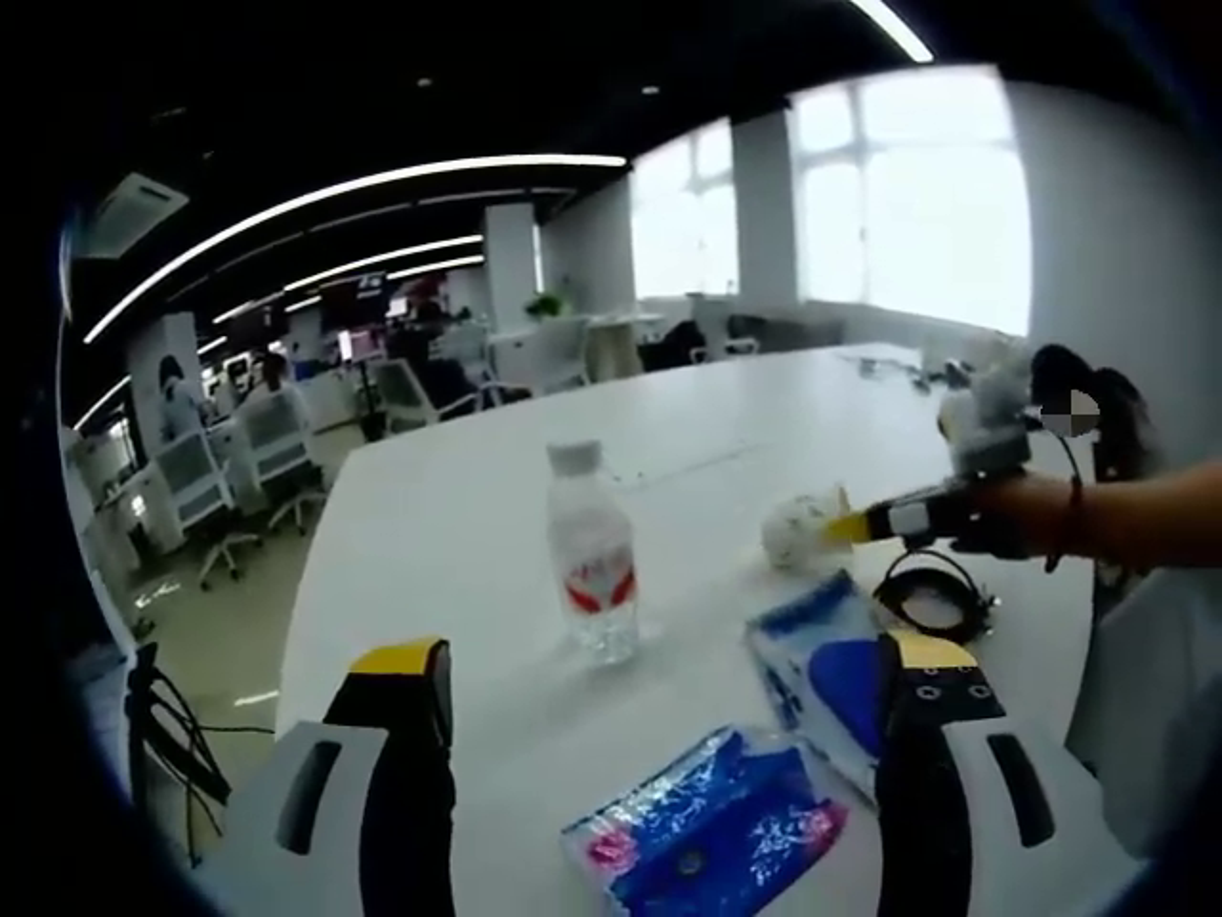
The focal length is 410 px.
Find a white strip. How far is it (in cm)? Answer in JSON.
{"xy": [520, 161], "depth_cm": 296.7}
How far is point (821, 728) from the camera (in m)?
0.210
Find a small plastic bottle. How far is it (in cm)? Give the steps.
Location: (587, 524)
Edge pixels: (552, 556), (630, 549)
Apparent span = √((630 − 552)² + (556 − 549)²) = 78 px
Real span ≈ 4.9 cm
Distance = focal length × real span / apparent span = 410 × 4.9 / 78 = 25.8 cm
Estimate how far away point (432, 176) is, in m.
3.087
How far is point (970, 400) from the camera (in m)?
0.222
